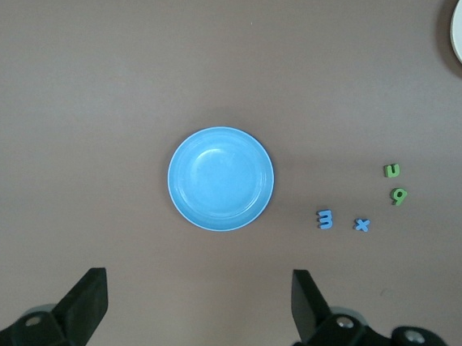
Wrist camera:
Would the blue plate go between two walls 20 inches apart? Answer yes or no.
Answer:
yes
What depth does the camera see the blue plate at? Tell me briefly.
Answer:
Roughly 24.0 inches from the viewpoint.
